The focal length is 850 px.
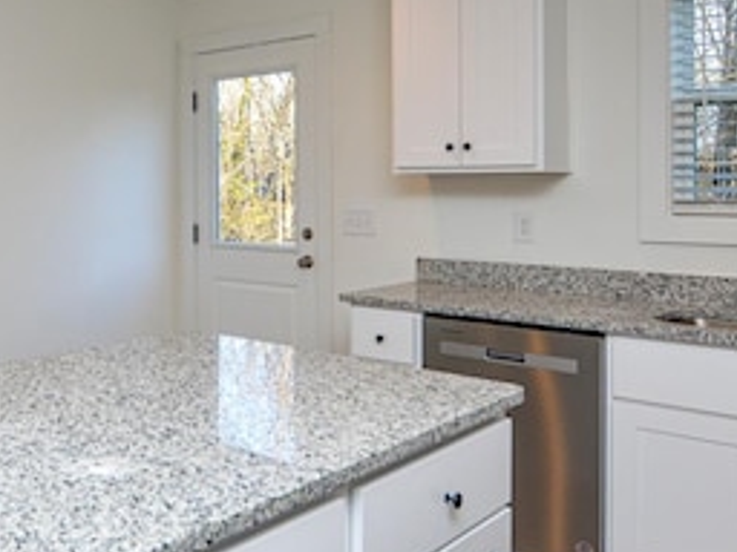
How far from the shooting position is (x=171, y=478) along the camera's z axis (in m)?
1.23

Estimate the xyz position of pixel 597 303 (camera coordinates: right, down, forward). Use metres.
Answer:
(0.77, 0.08, 3.39)

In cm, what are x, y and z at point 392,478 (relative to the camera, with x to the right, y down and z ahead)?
(2, 34, 154)

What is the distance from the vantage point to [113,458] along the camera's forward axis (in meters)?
1.30

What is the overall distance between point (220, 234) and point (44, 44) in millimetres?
1364

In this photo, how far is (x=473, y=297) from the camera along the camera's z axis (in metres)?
3.37

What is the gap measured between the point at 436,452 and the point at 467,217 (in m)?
2.16

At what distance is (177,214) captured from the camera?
456 centimetres

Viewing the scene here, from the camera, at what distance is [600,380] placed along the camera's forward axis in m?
2.97

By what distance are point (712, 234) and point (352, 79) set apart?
157 centimetres

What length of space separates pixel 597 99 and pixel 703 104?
0.34m

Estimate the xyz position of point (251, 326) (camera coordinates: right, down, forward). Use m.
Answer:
(-0.62, 0.25, 4.39)

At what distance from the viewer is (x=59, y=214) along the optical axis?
3.84 metres

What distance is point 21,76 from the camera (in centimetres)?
359

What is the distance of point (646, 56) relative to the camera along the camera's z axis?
3333 mm

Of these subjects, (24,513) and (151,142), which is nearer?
(24,513)

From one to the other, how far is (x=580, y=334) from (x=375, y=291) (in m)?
0.81

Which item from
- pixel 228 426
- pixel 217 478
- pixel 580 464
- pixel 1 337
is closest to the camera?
pixel 217 478

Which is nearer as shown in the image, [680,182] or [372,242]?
[680,182]

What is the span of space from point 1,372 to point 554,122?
2.27 meters

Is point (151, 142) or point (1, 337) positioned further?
point (151, 142)

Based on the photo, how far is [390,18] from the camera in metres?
3.79

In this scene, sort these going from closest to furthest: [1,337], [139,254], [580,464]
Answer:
1. [580,464]
2. [1,337]
3. [139,254]
